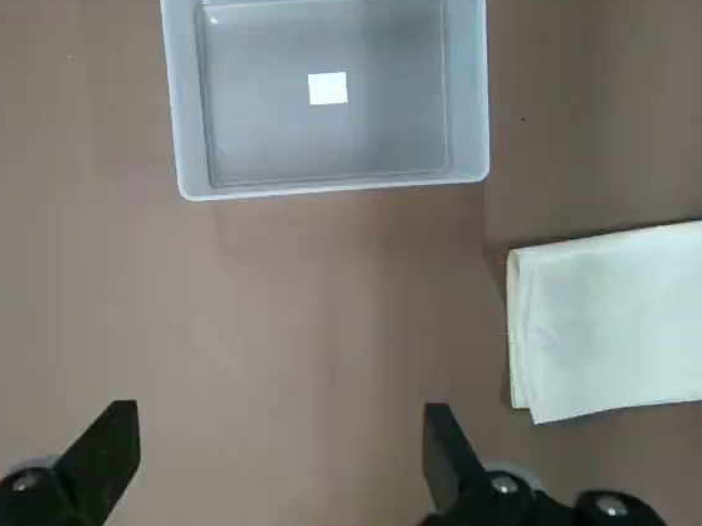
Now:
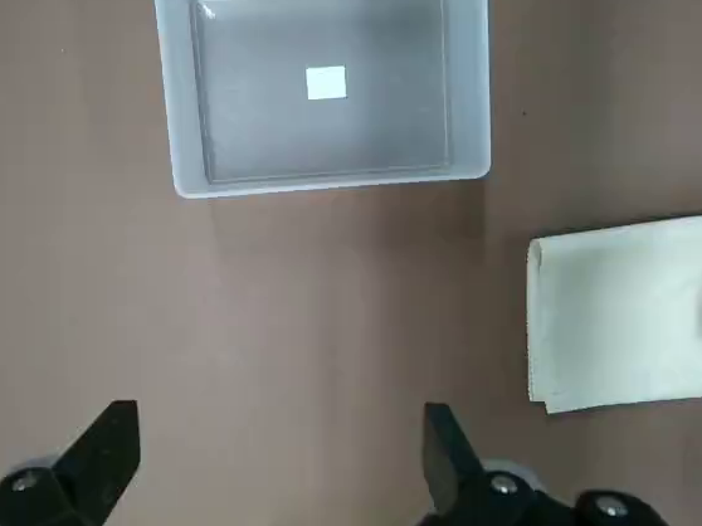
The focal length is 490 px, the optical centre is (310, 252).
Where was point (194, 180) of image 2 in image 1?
[198, 183]
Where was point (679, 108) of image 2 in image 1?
[673, 116]
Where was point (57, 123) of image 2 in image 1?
[62, 126]
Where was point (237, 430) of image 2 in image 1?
[237, 431]
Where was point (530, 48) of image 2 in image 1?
[527, 56]
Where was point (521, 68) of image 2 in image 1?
[519, 76]
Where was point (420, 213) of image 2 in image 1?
[420, 217]
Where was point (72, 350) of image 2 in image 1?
[74, 351]
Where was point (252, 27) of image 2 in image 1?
[255, 33]
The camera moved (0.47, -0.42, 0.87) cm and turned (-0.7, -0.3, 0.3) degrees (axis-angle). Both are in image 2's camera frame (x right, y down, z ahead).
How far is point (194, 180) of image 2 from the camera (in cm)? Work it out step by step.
In image 1: (198, 183)
Lens distortion: small
Corrected for the turn = (198, 183) rotated by (0.7, 0.3, -0.3) degrees = (200, 178)
Shift in x = 200 - 194 = 6 px, too small to triangulate
Depth by eye ≈ 54.6 cm
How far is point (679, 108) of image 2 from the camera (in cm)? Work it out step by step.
In image 1: (673, 116)
Lens distortion: small
Corrected for the turn = (673, 116) rotated by (0.7, 0.3, -0.3) degrees = (678, 107)
Shift in x = 678 - 679 = -1 px, too small to triangulate
Depth by eye ≈ 58.1 cm
